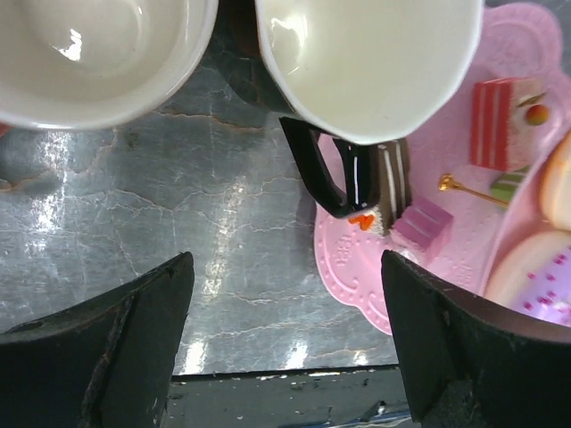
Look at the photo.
[request] Which sits closer to the camera, the pale mug at column 98, row 45 or the spot at column 240, row 400, in this frame?
(A) the pale mug at column 98, row 45 (B) the spot at column 240, row 400
[reply] A
[request] How much distance separates the camera from the black handle at column 325, row 174?
(A) 11.7 cm (B) 17.3 cm
[reply] B
[request] Straight-line distance, the pale mug at column 98, row 45 to the black handle at column 325, row 174?
(A) 12.7 cm (B) 23.5 cm
[reply] A
[request] The spot at column 40, row 265 or the spot at column 418, row 321: which one is farther away from the camera?
(A) the spot at column 418, row 321 (B) the spot at column 40, row 265
[reply] B
[request] Which is closest to the camera between the spot at column 278, row 391 and the spot at column 373, row 40?
(A) the spot at column 373, row 40 (B) the spot at column 278, row 391
[reply] A
[request] Determine the distance from the spot at column 418, row 321 to the spot at column 278, row 391.
(A) 2.5 cm (B) 5.2 cm (C) 11.0 cm (D) 22.9 cm
[reply] D
[request] I'd like the distance from the camera to the spot at column 160, row 367.
(A) 22.2 cm (B) 11.0 cm (C) 89.9 cm (D) 44.7 cm
[reply] B
